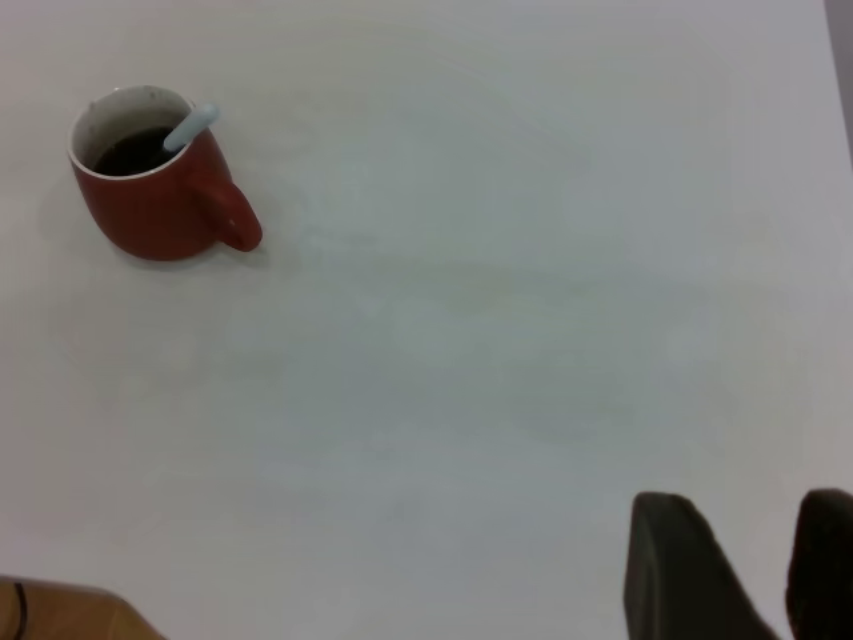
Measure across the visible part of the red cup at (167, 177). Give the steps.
Real size ≈ 9.5 cm
Opposite edges: (93, 217), (219, 150)
Size in the image = √((219 − 93)² + (217 − 150)²) = 143 px
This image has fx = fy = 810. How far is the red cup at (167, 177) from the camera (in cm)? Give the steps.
Distance = focal length × real size / size in the image = 810 × 9.5 / 143 = 53.8 cm
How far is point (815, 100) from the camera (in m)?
0.662
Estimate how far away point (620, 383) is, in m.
0.538
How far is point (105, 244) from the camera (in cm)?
58.7
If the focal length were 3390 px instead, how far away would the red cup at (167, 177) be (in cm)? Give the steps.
Distance = focal length × real size / size in the image = 3390 × 9.5 / 143 = 225.2 cm
